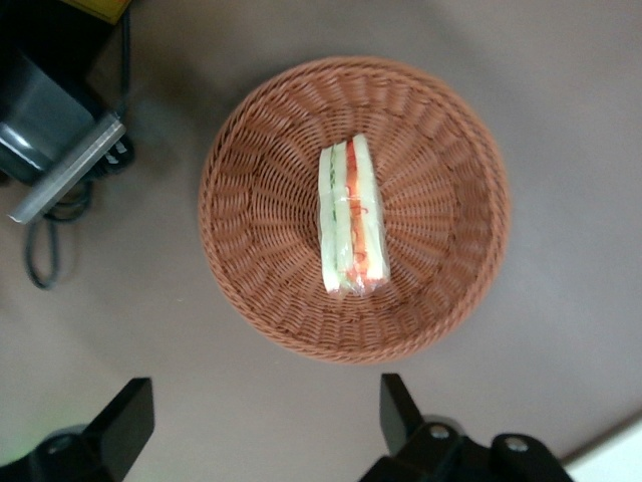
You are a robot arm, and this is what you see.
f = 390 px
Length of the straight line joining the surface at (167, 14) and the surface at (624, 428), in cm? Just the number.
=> 66.8
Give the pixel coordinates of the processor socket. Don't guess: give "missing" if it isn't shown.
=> missing
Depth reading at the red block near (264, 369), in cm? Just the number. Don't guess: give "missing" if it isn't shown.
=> missing
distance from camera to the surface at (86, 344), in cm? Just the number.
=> 50.6
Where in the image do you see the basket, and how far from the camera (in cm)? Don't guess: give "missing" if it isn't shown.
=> (251, 260), 42.5 cm
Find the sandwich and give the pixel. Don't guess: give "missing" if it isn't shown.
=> (352, 216)
